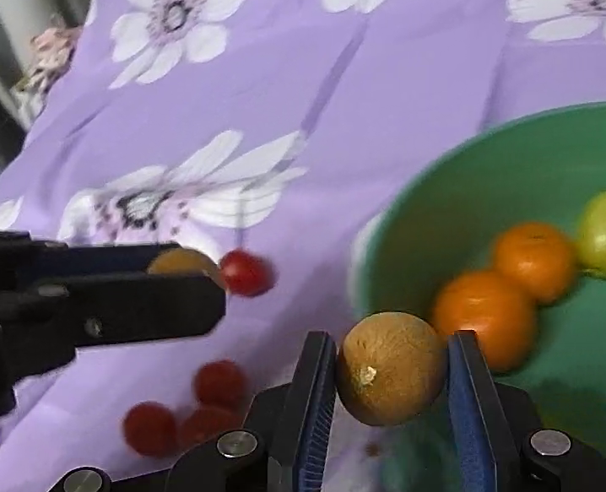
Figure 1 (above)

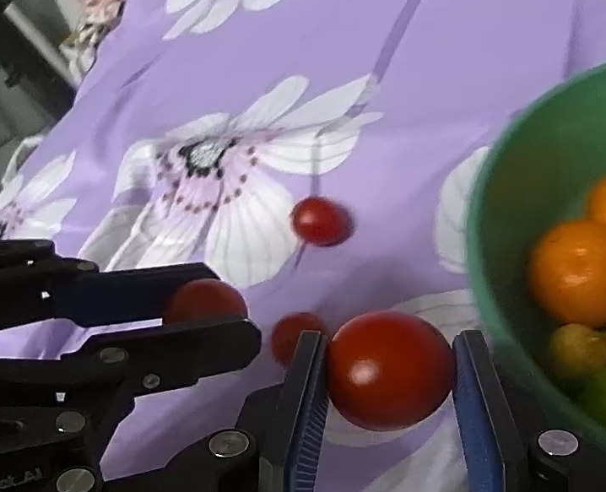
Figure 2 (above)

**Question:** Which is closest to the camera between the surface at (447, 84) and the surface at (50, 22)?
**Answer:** surface at (447, 84)

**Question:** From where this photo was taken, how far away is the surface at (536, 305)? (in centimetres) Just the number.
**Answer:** 19.8

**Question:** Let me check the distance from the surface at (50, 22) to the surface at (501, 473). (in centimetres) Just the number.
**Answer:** 178.6

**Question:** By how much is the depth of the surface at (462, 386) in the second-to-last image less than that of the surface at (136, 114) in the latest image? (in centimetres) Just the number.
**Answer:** 44.7

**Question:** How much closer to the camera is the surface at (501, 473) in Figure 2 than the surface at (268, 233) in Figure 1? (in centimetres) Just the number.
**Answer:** 26.1

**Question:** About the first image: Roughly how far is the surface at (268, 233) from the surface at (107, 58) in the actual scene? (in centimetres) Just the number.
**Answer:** 59.2

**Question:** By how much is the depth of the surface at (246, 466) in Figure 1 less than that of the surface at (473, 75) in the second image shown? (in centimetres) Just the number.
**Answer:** 27.2

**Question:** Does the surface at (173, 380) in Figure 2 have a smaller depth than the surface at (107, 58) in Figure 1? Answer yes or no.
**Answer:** Yes.

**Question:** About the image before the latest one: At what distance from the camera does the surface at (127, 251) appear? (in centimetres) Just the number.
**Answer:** 16.1

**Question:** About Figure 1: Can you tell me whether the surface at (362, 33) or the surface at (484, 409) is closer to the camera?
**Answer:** surface at (484, 409)

